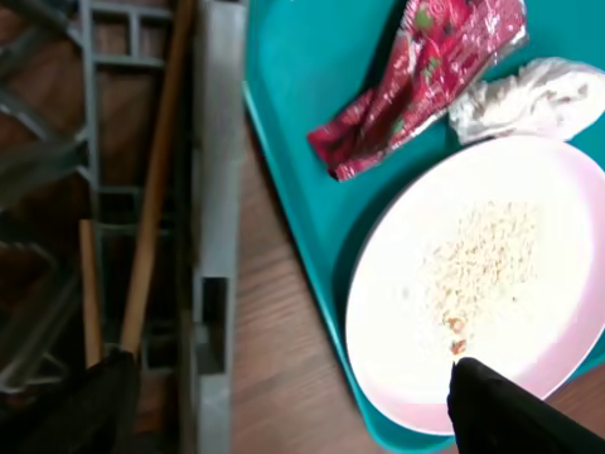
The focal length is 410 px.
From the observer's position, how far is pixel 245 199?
0.686 feet

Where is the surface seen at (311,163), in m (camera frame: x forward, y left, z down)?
(0.211, -0.005, -0.033)

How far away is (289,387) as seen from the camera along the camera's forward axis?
9.74 inches

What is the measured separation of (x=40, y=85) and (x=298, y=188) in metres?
0.12

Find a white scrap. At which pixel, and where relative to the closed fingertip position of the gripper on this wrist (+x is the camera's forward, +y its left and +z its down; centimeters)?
[535,97], offset (10.3, -11.5, -9.7)

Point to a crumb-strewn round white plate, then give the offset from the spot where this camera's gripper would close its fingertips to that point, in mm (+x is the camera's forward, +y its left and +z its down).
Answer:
(497, 278), offset (155, -121, -3)

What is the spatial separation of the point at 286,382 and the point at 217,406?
13.5 centimetres

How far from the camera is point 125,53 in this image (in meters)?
0.17

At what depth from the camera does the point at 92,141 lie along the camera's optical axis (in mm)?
178

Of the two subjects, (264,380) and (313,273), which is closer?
(313,273)

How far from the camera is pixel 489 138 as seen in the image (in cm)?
21.1

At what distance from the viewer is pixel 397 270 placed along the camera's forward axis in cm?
22.9

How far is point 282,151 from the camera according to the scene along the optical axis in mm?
200

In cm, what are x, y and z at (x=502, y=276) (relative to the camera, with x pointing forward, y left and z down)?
(25.0, -12.2, 3.0)

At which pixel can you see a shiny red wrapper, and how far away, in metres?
(421, 63), 0.182 metres

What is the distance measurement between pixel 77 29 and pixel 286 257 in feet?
0.47

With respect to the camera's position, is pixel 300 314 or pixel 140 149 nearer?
pixel 140 149

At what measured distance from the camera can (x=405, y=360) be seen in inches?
9.73

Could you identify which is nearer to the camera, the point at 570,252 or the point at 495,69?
the point at 495,69

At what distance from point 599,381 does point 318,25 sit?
0.34m
